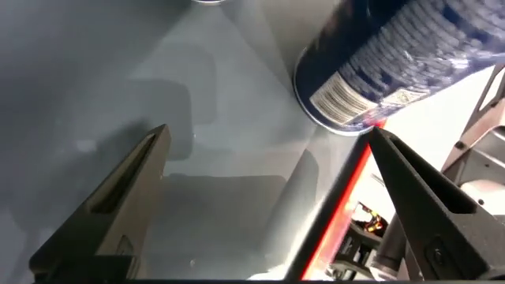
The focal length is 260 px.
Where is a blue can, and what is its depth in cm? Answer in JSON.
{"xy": [395, 48], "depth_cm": 9.5}
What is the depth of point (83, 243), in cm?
7.0
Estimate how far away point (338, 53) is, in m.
0.12
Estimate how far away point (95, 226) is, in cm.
7.4
